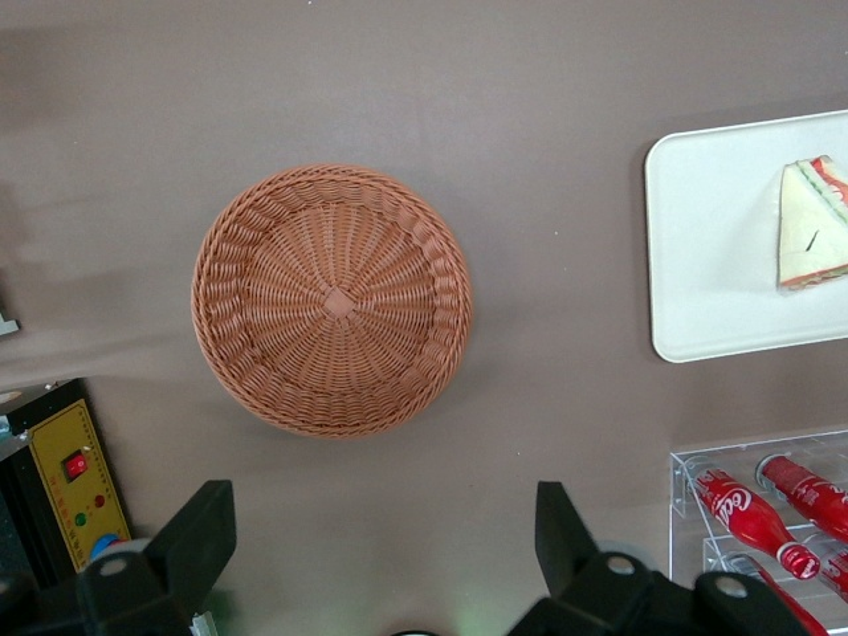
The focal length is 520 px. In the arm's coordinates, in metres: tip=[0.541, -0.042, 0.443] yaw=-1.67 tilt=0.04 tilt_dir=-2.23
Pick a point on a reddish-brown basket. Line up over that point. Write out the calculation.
Reddish-brown basket: pixel (333, 300)
Spot straight below the gripper: (402, 301)
Error right in the image ≈ -0.078 m
Error up in the image ≈ 0.001 m
Image right, in the arm's axes = (cos(yaw), sin(yaw)) = (cos(-1.67), sin(-1.67)) = (-0.099, -0.995)
Image up, in the arm's axes = (-sin(yaw), cos(yaw)) = (0.995, -0.099)
Move = error right * image right + error up * image up = -0.078 * (-0.099, -0.995) + 0.001 * (0.995, -0.099) = (0.009, 0.078) m
Goal = tip + move = (0.541, -0.042) + (0.009, 0.078) = (0.550, 0.036) m
Length of the move = sqrt(0.009^2 + 0.078^2) = 0.079 m
Lined up to begin with (within 0.02 m)? 0.079 >= 0.02, so no
